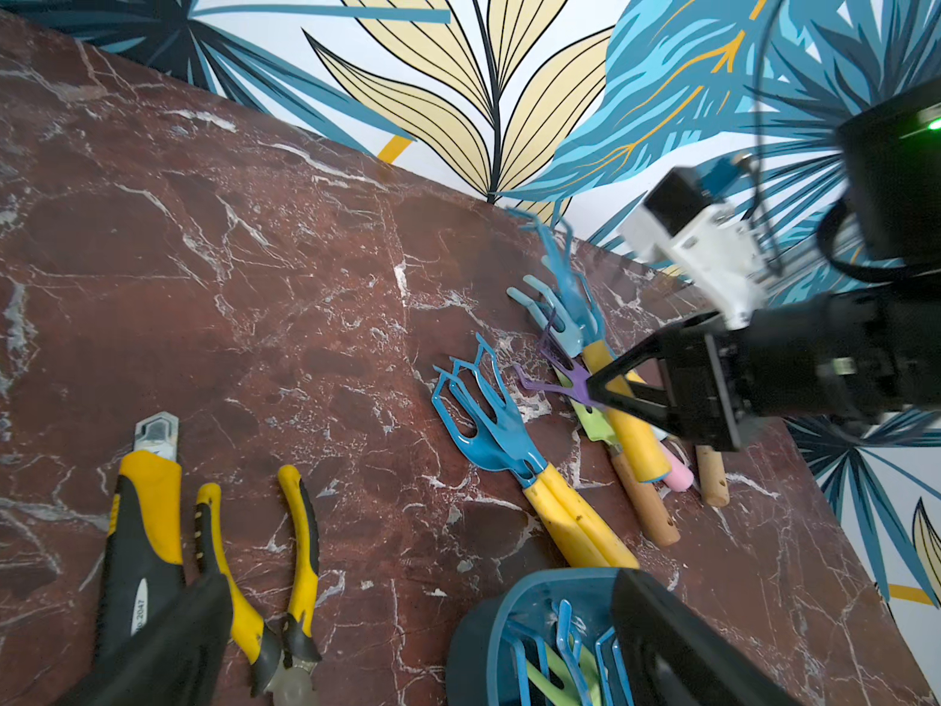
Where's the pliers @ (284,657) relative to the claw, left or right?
left
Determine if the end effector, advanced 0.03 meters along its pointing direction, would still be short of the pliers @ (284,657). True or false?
true
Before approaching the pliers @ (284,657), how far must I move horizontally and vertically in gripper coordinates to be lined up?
left by 0.068 meters, then down by 0.126 meters
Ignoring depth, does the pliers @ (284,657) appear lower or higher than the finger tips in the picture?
lower
